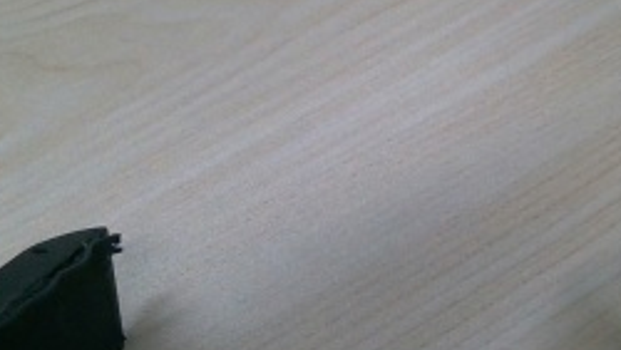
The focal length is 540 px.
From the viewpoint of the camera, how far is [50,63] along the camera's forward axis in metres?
0.132

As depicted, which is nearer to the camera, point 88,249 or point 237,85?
point 88,249

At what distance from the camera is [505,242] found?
104 mm

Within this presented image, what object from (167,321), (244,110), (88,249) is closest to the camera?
(88,249)

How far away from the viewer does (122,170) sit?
0.382 feet

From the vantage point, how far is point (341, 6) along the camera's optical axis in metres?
0.138

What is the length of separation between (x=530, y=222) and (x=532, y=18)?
56mm

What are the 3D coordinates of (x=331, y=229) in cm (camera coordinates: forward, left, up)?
(10.7, -0.4, -1.1)

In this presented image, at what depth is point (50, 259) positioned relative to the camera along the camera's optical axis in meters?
0.075

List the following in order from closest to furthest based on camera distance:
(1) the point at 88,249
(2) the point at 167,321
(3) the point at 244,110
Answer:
(1) the point at 88,249 → (2) the point at 167,321 → (3) the point at 244,110

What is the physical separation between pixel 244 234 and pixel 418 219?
35 mm

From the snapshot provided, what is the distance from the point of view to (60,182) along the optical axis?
11.6 centimetres

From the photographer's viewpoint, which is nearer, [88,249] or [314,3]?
[88,249]

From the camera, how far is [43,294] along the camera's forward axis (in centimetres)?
6.8

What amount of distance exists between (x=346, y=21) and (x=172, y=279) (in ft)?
0.246

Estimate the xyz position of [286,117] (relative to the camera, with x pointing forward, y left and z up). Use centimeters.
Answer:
(12.2, 0.5, 1.2)

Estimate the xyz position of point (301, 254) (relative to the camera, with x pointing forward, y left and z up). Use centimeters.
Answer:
(10.5, 0.2, -1.6)

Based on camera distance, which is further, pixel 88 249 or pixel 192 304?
pixel 192 304

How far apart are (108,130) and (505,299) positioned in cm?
9.1

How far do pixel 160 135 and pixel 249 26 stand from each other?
0.036m

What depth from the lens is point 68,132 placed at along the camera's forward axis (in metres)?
0.122

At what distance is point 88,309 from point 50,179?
4.8cm

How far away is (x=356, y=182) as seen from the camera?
0.113 m
